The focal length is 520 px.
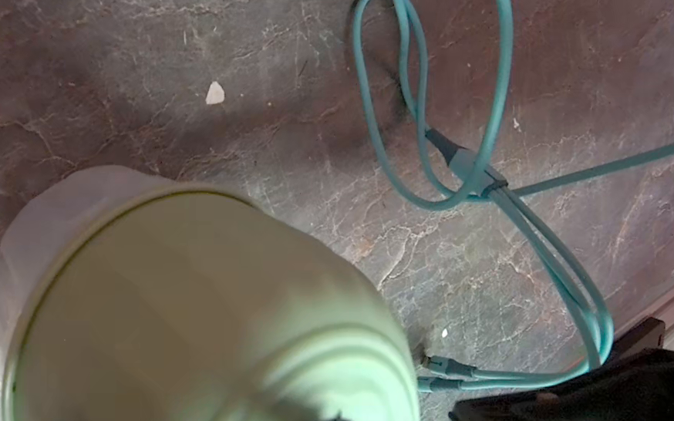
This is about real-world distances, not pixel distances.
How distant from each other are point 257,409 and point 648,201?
509 mm

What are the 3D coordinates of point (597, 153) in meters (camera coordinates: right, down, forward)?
(0.176, -0.041, 0.443)

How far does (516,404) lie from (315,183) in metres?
0.116

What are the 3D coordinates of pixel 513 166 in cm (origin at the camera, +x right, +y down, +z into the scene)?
(10.2, -2.7, 36.7)

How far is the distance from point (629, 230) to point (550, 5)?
0.226 m

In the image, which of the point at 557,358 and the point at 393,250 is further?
the point at 557,358

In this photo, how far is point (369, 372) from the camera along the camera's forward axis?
0.107 m

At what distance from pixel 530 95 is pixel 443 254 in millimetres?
109

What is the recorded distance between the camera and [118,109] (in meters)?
0.169

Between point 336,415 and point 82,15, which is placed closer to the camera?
point 336,415

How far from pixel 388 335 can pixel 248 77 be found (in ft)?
0.420

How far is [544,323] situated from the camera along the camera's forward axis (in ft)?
1.449

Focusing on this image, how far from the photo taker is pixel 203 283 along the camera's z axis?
95 millimetres

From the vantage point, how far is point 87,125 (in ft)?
0.532

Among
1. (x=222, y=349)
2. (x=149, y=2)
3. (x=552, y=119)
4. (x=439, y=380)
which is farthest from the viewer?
(x=552, y=119)

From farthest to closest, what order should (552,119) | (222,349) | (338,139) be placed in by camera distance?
(552,119)
(338,139)
(222,349)

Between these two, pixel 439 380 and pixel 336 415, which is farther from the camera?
pixel 439 380

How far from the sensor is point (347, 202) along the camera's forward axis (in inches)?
10.49

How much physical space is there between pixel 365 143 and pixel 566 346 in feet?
0.942

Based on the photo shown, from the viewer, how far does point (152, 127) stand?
0.181m

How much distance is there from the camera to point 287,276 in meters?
0.100

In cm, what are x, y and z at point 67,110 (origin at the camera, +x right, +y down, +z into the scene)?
(-8.9, -3.1, 15.6)

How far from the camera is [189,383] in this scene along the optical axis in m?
0.085
